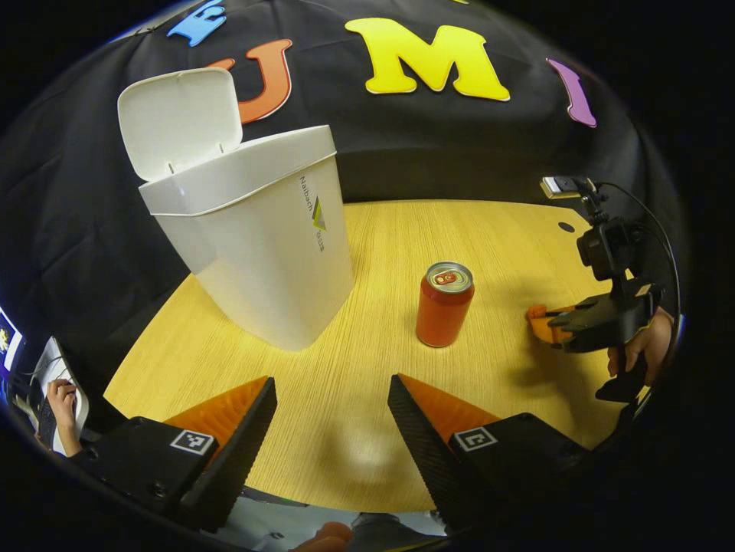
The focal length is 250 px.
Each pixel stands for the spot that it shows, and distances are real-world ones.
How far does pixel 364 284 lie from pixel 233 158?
1.030ft

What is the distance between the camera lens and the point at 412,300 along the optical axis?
379 millimetres

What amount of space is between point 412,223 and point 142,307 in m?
0.935

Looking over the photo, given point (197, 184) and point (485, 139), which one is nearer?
point (197, 184)

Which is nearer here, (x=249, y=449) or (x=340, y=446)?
(x=249, y=449)

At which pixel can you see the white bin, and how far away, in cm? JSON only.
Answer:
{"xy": [260, 253], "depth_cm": 20.4}

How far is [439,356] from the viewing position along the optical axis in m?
0.297

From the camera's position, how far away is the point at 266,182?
17.3cm

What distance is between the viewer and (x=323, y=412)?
0.246 metres

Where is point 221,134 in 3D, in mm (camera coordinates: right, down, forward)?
(-213, -252, 267)

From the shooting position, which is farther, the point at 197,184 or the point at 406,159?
the point at 406,159

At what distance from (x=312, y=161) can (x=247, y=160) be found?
0.082m

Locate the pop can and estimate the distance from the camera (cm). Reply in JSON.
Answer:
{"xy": [445, 304], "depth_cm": 25.1}

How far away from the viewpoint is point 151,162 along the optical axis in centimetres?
18.7

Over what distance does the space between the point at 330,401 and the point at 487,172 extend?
651 mm

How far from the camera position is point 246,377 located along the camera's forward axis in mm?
283

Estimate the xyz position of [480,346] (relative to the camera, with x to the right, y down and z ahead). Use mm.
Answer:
(157, 107, 297)

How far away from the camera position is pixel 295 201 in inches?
8.50

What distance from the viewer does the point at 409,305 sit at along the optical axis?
372mm
